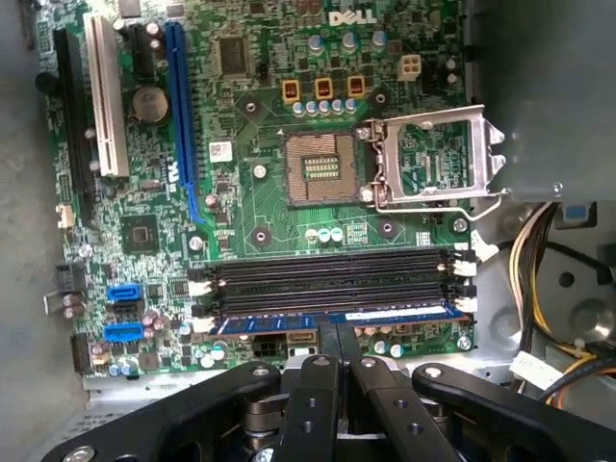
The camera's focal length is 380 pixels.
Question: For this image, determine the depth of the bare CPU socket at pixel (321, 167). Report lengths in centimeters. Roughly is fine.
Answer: 22 centimeters

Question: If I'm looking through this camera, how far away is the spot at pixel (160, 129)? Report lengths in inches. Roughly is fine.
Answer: 9 inches

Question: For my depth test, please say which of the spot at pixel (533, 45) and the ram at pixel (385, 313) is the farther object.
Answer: The ram at pixel (385, 313)

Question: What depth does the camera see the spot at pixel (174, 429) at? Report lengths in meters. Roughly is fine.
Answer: 0.09 meters

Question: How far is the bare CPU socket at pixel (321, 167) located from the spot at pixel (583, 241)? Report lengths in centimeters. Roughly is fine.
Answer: 17 centimeters

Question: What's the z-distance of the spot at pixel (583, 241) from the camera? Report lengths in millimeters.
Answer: 235 millimeters

